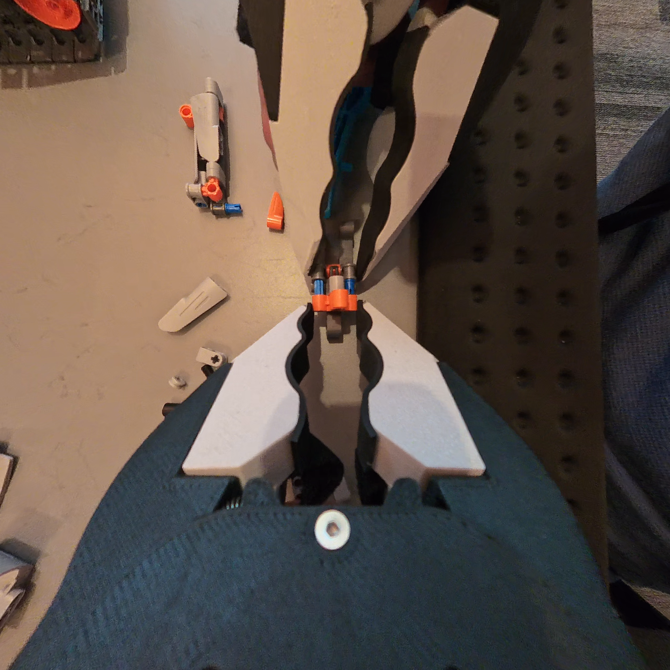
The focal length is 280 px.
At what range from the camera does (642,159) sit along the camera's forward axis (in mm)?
190

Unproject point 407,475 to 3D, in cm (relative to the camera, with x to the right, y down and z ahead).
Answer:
(1.7, 3.2, 6.5)

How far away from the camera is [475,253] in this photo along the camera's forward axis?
150 millimetres

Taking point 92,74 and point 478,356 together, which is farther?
point 92,74

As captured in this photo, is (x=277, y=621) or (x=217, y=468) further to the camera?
(x=217, y=468)

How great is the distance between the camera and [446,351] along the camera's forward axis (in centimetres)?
14.8

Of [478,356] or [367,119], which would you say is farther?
[367,119]

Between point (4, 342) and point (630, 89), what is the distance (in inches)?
69.60

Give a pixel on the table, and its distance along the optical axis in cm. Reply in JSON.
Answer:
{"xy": [90, 253], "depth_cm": 16.2}

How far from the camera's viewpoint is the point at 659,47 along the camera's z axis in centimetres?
103.7

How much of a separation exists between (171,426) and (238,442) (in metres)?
0.02

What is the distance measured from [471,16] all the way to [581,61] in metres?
0.13

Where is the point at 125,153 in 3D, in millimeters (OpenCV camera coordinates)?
(-124, -107, 166)

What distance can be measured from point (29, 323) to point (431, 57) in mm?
229

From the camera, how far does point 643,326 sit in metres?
0.16

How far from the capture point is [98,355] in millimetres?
158

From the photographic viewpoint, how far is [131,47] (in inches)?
6.69

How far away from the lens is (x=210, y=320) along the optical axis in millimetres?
162
